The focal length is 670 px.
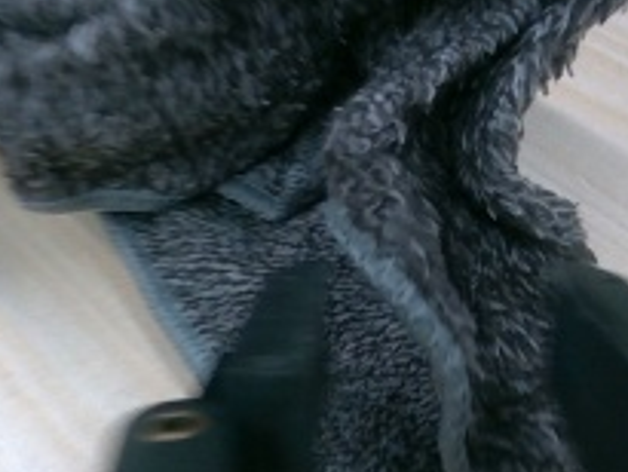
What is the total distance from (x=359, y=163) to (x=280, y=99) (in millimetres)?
53

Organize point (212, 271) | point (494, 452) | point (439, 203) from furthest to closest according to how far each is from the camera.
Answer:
point (212, 271) → point (439, 203) → point (494, 452)

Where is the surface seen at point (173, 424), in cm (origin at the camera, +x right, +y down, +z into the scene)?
(-1.4, 2.0, 7.0)

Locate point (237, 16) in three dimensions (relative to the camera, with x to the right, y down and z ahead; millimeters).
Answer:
(-16, -49, 153)

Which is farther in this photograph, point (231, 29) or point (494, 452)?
point (231, 29)

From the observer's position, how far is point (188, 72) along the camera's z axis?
0.509ft

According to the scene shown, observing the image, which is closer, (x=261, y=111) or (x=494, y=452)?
(x=494, y=452)

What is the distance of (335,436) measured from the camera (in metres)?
0.126

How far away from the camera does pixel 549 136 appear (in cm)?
17.5

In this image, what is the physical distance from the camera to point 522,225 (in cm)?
13.8

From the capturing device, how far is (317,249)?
163 mm

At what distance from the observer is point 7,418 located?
0.152m

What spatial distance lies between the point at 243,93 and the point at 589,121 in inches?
3.64

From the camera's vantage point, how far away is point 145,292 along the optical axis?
0.164 m

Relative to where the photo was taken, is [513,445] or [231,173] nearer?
[513,445]

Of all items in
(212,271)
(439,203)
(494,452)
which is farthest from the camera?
(212,271)

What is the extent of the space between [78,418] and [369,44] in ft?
0.361

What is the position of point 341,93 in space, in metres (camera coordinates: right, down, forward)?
(0.008, -0.036, 0.173)

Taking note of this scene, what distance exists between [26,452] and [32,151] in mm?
65

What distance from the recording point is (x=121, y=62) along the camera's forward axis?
0.148 meters

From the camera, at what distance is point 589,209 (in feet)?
0.533

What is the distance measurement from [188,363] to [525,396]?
74 millimetres
